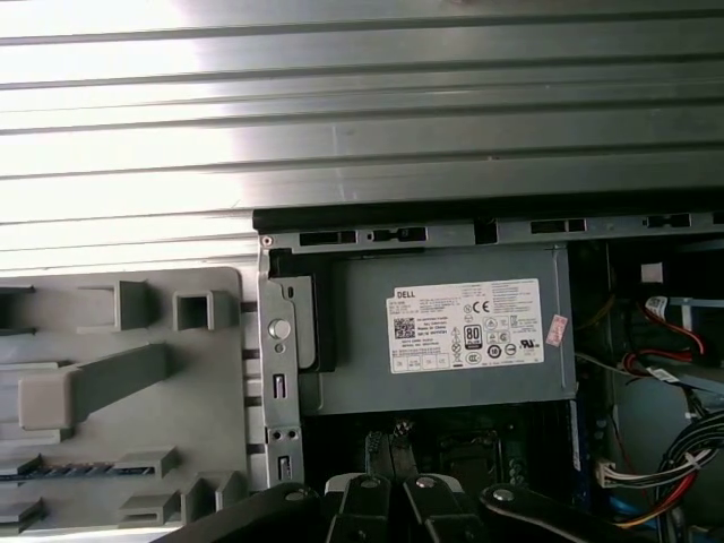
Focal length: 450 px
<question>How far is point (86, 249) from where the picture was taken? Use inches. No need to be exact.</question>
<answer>In this image, the depth of point (86, 249) is roughly 15 in.</answer>
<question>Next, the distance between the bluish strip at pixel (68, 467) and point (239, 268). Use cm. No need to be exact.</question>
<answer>The 3D distance between the bluish strip at pixel (68, 467) and point (239, 268) comes to 21 cm.</answer>
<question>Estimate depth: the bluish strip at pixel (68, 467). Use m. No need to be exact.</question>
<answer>Seen from the camera, the bluish strip at pixel (68, 467) lies at a depth of 0.36 m.</answer>
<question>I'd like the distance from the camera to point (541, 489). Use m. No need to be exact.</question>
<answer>Looking through the camera, point (541, 489) is about 0.36 m away.</answer>
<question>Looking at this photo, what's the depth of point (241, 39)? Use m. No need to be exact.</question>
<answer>Point (241, 39) lies at roughly 0.38 m from the camera.</answer>
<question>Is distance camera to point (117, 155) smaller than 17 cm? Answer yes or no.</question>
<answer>no</answer>
